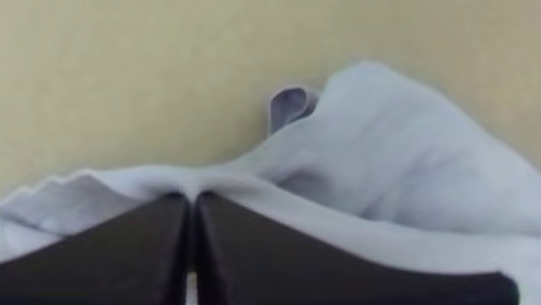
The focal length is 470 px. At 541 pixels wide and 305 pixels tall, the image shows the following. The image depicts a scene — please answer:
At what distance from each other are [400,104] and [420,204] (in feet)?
0.19

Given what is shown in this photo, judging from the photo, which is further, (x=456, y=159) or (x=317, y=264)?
(x=456, y=159)

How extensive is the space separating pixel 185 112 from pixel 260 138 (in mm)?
48

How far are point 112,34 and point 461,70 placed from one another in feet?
0.87

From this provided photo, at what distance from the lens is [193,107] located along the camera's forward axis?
0.891 ft

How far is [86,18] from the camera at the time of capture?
0.844 ft

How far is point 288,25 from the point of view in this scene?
0.30 metres

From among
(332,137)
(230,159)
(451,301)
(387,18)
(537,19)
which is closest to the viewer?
(451,301)

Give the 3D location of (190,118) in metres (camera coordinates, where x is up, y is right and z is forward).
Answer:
(0.020, -0.046, 0.270)

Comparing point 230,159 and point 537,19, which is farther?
point 537,19

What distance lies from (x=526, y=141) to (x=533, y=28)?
123 millimetres

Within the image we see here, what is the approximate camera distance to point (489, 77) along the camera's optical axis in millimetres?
367

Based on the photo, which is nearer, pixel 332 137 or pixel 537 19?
pixel 332 137

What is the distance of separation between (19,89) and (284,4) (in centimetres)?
18.0

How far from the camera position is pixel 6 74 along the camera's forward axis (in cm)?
23.4

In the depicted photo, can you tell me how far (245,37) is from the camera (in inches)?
11.49

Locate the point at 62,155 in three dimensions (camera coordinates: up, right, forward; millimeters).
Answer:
(-4, -113, 240)

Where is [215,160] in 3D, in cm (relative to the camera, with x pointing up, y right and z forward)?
(-0.5, -3.2, 27.0)

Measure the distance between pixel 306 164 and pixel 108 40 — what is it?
0.14m

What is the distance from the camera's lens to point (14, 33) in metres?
0.24

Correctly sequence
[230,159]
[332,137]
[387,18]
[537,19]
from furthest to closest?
[537,19], [387,18], [230,159], [332,137]

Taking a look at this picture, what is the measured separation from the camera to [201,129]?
27.1cm

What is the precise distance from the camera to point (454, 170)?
0.868 ft
